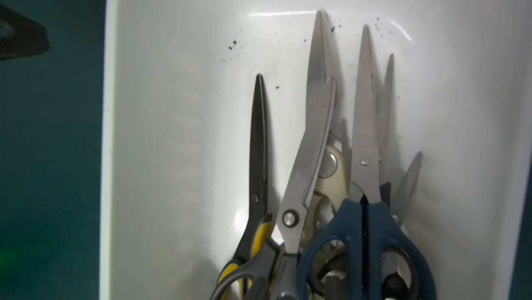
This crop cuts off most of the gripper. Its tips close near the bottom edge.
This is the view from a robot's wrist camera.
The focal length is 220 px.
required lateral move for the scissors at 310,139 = right
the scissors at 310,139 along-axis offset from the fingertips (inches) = 2.5
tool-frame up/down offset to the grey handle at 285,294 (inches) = down: 0.9
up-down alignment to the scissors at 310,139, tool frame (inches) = up: 1.8
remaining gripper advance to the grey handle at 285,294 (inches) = 0.6
